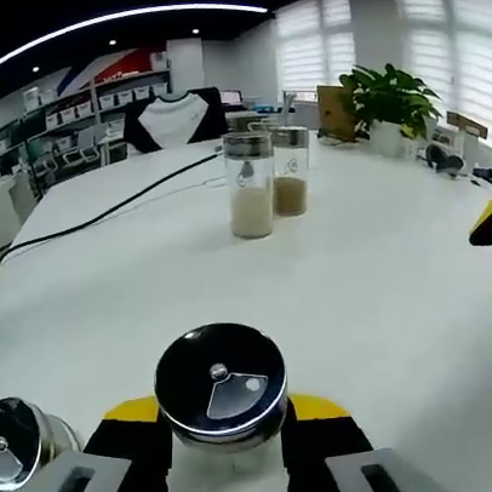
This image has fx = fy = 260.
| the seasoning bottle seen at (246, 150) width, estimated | 5.0 centimetres |
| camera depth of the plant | 53.1 centimetres |
